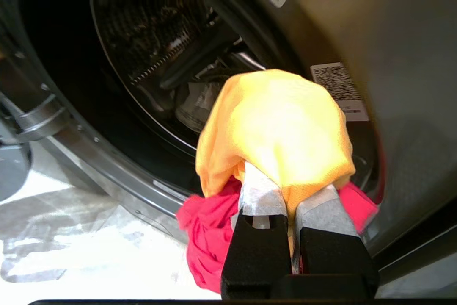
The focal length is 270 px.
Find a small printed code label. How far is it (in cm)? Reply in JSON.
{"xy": [329, 73], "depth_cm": 20.4}
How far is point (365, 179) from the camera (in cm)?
26.0
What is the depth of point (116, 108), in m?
0.51
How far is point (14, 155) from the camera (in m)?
0.46
